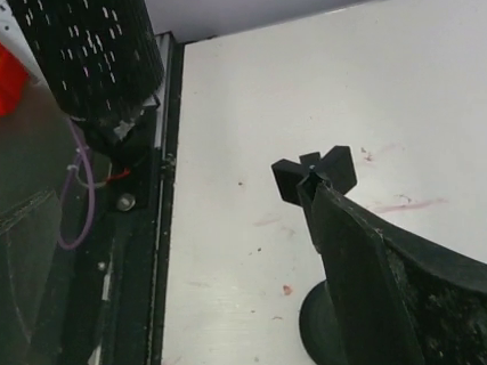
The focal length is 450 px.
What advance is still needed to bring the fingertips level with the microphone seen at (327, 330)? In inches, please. 2.9 inches
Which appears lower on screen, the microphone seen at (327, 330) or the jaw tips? the microphone seen at (327, 330)
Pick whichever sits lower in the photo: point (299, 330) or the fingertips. point (299, 330)
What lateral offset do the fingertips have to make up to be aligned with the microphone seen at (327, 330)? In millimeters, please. 143 millimeters right
